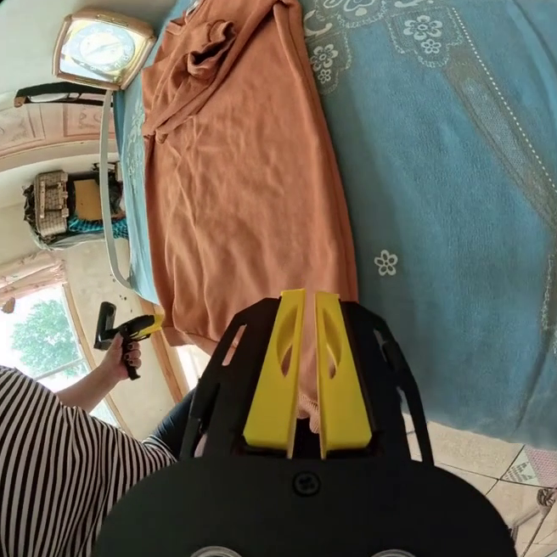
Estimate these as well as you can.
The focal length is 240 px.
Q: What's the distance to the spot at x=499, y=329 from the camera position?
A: around 15.8 centimetres
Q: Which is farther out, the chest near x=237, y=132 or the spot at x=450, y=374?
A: the chest near x=237, y=132
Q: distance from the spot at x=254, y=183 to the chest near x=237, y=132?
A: around 10.8 centimetres
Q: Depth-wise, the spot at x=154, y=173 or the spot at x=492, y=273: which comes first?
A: the spot at x=492, y=273
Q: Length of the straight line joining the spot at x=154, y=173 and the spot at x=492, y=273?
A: around 84.4 centimetres
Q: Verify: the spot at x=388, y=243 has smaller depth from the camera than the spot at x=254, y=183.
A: yes
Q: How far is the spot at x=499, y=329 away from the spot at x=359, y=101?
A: around 28.4 centimetres
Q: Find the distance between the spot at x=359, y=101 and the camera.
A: around 22.1 centimetres
